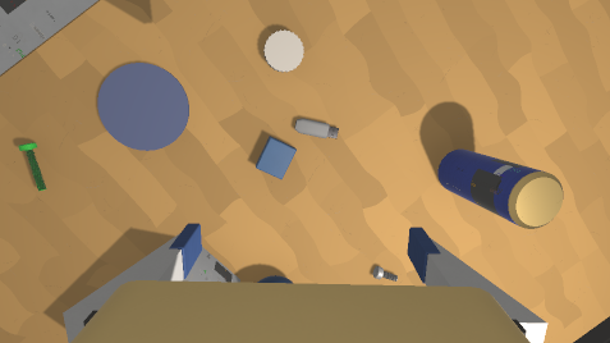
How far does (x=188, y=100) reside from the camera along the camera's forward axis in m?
0.391

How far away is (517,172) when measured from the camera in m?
0.335

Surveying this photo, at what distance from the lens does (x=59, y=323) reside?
0.423 m

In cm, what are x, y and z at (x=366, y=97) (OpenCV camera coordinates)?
(7.0, -8.4, 41.9)

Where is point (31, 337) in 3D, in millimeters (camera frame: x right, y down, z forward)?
(-315, 190, 422)

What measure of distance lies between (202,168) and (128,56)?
0.446ft

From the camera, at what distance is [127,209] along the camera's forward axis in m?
0.406

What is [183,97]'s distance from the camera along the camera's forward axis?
1.267 feet

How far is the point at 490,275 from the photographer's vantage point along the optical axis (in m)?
0.496

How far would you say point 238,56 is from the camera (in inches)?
15.32

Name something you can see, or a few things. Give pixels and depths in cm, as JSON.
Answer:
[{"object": "can", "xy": [503, 187], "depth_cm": 33.5}, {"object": "block", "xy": [275, 158], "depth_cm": 40.1}, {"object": "cap", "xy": [283, 51], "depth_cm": 38.1}, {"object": "bolt", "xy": [383, 274], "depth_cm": 45.5}, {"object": "plug", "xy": [315, 128], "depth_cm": 40.8}, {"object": "coaster", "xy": [143, 106], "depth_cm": 38.2}]

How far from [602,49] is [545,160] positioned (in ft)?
0.480

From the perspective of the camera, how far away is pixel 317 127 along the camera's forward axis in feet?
1.339
